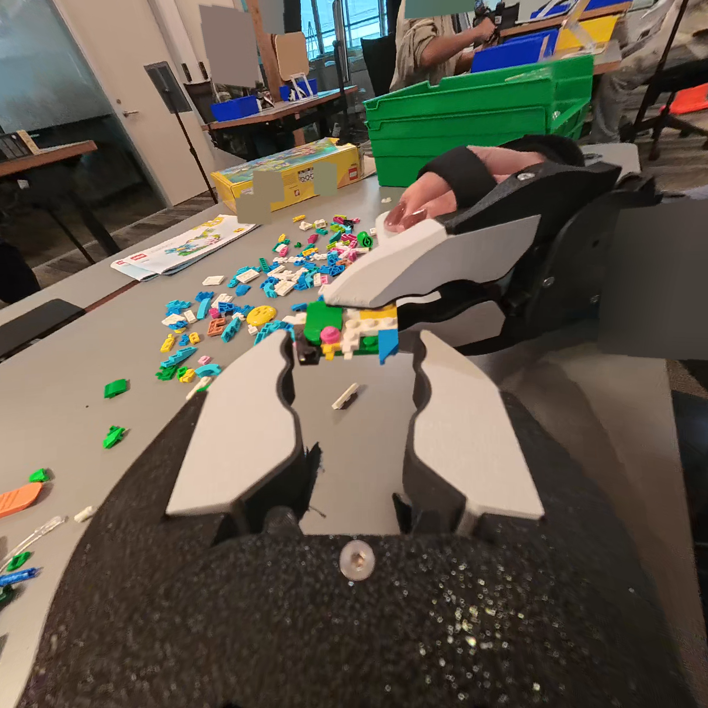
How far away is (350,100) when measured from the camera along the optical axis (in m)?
3.140

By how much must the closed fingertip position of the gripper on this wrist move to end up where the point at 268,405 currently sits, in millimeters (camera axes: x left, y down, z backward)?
(25, 24, 58)

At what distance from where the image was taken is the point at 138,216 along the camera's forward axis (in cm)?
347.2

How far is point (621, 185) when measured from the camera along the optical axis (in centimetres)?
12.8

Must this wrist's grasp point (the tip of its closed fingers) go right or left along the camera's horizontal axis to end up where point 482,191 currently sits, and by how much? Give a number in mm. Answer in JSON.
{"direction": "right", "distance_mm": 55}

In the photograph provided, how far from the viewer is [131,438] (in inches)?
8.91

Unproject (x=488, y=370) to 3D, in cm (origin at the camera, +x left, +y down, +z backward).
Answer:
(-9.9, 1.2, -21.8)

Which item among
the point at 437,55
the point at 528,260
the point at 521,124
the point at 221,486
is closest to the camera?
the point at 221,486

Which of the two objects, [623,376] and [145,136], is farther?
[145,136]

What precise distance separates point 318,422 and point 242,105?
2.743 metres

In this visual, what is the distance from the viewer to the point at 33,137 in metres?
2.598

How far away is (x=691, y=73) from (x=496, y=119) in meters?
3.081

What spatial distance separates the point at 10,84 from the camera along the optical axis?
2.417 meters

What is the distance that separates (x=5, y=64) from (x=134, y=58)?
1.075 metres

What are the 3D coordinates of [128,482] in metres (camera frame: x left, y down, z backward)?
(0.049, 0.028, -0.065)

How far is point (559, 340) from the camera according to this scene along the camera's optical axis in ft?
0.744

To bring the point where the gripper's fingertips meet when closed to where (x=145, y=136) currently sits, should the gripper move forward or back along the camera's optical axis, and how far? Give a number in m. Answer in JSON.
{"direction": "forward", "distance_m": 3.089}

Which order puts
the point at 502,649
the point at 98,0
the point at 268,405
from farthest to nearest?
the point at 98,0 > the point at 268,405 > the point at 502,649

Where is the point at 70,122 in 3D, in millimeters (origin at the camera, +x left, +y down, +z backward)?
(2623, -2142, -2746)

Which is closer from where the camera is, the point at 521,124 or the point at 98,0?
the point at 521,124

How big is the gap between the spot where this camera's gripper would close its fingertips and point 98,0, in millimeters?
4691

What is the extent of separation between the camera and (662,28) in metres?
1.893

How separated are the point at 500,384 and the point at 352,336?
138mm

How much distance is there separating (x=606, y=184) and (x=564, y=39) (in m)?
2.448

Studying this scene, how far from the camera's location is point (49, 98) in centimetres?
260.1

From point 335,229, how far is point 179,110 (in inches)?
122.08

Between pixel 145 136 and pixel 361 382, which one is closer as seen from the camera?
pixel 361 382
